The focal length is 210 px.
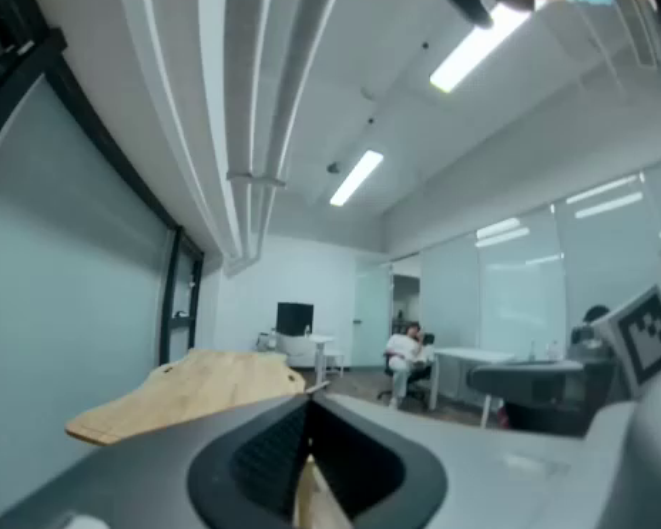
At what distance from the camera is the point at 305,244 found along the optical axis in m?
4.229

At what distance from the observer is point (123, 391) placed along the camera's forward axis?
2.832 ft

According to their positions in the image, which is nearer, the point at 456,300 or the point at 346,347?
the point at 456,300

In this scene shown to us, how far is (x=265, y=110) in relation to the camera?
218.5cm

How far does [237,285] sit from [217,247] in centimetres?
139.6

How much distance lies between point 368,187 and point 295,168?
1404 mm

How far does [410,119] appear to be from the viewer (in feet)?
8.004

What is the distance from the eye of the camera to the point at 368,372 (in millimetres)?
3975

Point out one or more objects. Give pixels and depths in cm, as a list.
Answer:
- table (191, 388): 70.8 cm

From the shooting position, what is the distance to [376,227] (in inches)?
195.79

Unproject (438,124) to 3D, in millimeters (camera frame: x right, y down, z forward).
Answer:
(1419, -1838, 2479)

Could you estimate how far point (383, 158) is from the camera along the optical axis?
3.220 m

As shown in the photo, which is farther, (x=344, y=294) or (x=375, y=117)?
(x=344, y=294)

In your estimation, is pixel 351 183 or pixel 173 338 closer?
pixel 173 338

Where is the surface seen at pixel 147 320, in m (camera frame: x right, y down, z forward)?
(-1.426, 0.404, 1.285)

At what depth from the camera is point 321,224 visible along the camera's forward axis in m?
4.454

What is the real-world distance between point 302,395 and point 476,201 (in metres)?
3.665

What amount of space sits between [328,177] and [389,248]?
2.141 meters
